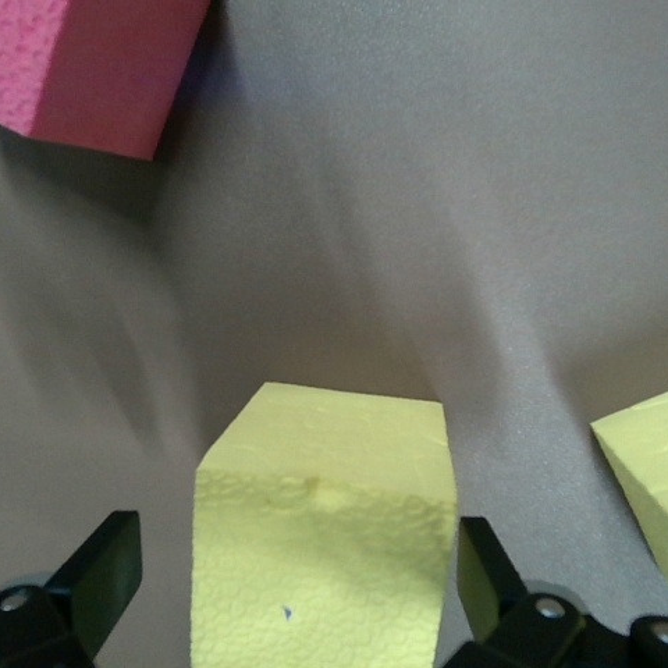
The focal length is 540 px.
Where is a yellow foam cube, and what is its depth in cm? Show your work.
Location: (324, 497)
Edge pixels: (194, 525), (454, 525)
Apparent size = 454 − 194 = 260 px
Actual size ≈ 5.8 cm
Distance from the camera = focal length × actual size / apparent size = 540 × 5.8 / 260 = 12.0 cm
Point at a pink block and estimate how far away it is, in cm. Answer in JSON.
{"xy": [84, 73], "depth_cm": 12.0}
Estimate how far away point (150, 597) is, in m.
0.205
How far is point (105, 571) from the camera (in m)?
0.128
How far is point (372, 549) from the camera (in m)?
0.117
